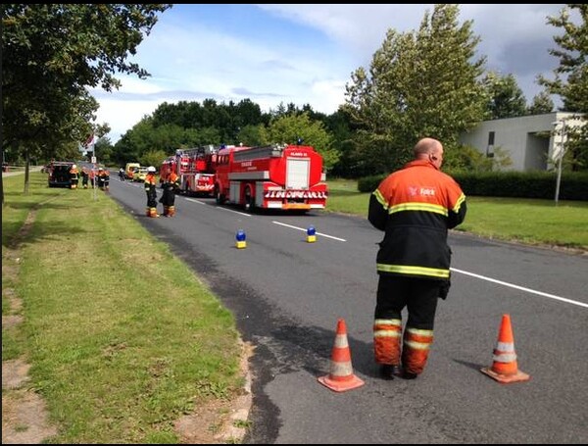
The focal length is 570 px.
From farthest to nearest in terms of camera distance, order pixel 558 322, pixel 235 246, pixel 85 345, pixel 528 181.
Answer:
pixel 528 181 → pixel 235 246 → pixel 558 322 → pixel 85 345

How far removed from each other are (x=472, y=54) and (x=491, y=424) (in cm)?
4178

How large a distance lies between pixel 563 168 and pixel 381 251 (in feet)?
114

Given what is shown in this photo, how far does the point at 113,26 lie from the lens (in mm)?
9828

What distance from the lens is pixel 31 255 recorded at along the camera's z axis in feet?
33.3

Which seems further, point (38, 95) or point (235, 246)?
point (235, 246)

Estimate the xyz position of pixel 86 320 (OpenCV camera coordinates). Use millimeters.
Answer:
(-2206, 1033, 6086)

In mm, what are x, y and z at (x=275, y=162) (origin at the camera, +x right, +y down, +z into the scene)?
(-697, -2334, 21969)

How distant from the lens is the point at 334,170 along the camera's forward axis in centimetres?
7931

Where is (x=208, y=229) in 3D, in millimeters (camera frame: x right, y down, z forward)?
(-2472, 198, 16484)

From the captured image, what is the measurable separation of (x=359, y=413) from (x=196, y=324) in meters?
2.50

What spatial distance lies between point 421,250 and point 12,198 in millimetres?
24835

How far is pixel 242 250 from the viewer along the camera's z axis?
12.4 meters

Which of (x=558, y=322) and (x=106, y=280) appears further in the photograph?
(x=106, y=280)

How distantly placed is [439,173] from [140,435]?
304 cm

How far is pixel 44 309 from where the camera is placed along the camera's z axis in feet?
21.1

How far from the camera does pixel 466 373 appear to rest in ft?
16.1

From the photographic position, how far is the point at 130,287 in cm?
774

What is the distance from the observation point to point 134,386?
4344 mm

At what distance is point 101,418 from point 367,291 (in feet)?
16.4

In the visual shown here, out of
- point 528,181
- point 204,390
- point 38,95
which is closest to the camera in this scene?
point 204,390

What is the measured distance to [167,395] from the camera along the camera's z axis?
4207 millimetres

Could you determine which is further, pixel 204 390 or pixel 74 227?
pixel 74 227
